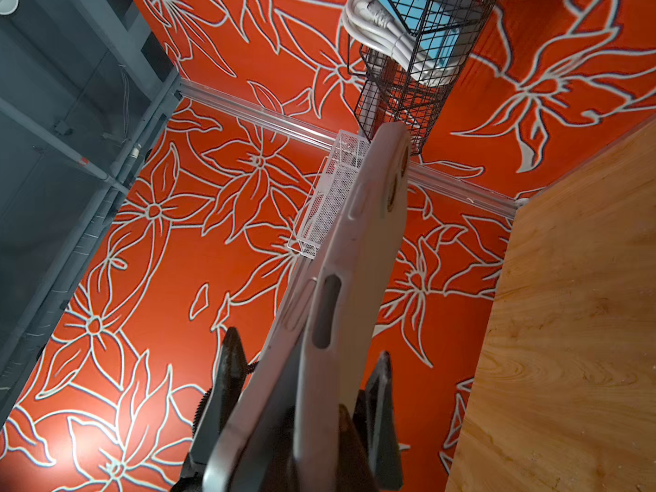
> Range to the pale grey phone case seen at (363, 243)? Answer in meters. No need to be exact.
0.10 m
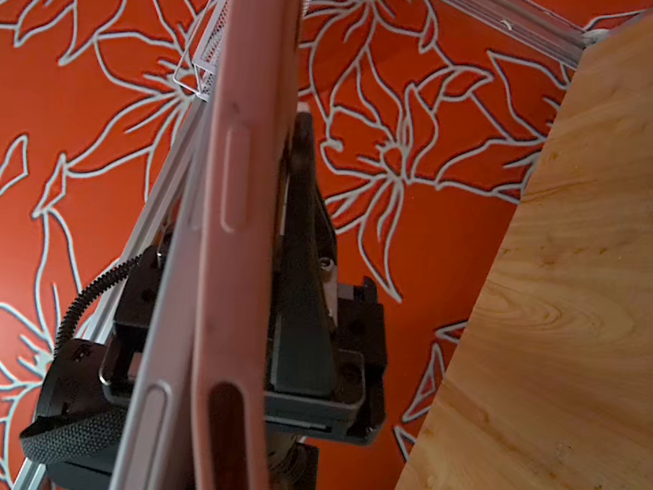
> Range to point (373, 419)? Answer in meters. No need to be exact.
0.18 m
